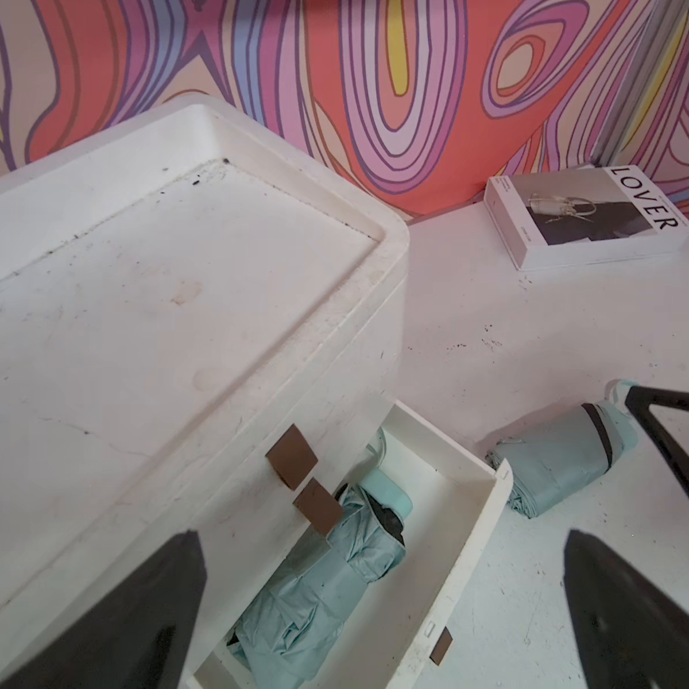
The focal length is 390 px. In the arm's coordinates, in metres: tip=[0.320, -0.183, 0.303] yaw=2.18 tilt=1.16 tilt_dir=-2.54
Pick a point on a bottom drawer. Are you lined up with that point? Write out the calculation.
Bottom drawer: pixel (395, 625)
Where the gripper would land if lowered straight down: (378, 641)
Gap right in the image ≈ 0.014 m
Gap up in the image ≈ 0.009 m
Image right, in the arm's axes = (cos(yaw), sin(yaw)) = (cos(2.18), sin(2.18)) = (-0.572, 0.820)
Image up, in the arm's axes = (-sin(yaw), cos(yaw)) = (-0.820, -0.572)
Move = gap right × image right + gap up × image up = 0.014 × (-0.572, 0.820) + 0.009 × (-0.820, -0.572) = (-0.015, 0.006) m
Goal = tip + move = (0.320, -0.183) + (-0.015, 0.006) = (0.305, -0.177) m
Distance to move = √((-0.015)² + 0.006²) = 0.016 m
Lined up (within 0.02 m)? 0.016 < 0.02, so yes
